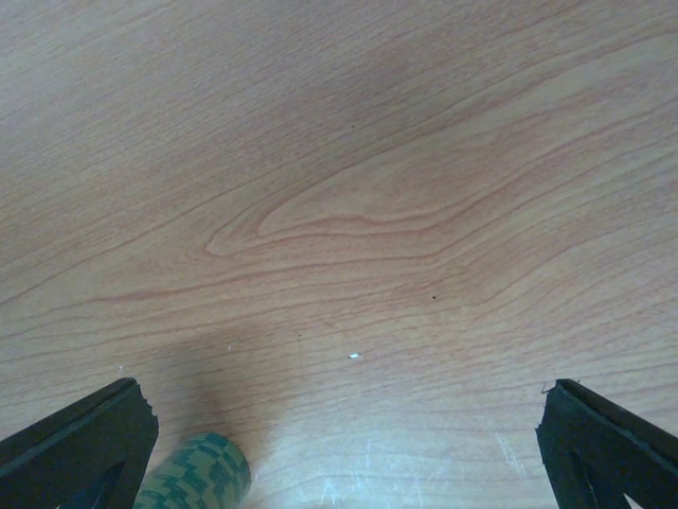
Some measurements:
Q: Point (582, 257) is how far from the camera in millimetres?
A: 157
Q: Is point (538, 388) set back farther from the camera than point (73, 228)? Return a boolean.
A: false
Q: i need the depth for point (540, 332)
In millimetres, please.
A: 160
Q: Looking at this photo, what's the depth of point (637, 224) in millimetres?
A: 153
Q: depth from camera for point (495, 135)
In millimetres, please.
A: 162
